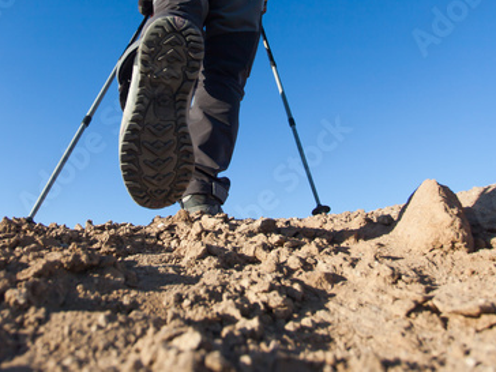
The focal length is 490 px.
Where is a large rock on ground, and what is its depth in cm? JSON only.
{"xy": [434, 221], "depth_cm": 74.7}
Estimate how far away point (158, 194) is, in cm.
85.9
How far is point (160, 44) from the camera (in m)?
0.805
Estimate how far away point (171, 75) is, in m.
0.815
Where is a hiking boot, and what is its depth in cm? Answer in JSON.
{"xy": [161, 113], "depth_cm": 81.8}
